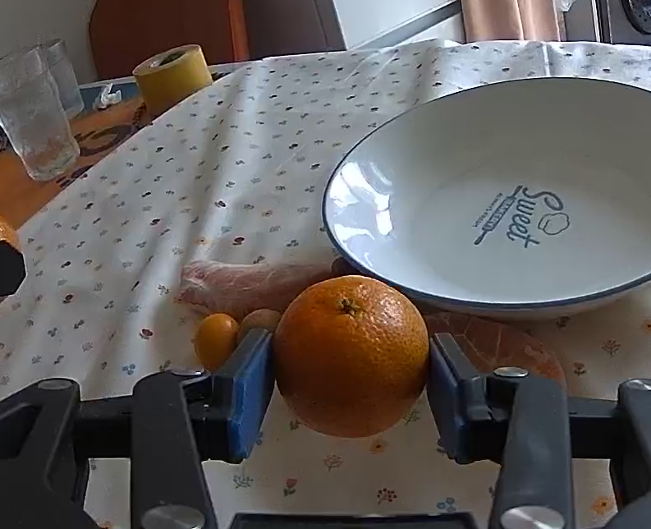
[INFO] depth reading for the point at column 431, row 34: 1196 millimetres.
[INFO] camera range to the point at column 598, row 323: 248 millimetres.
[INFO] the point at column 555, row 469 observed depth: 68 millimetres.
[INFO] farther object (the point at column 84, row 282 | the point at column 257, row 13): The point at column 257, row 13.
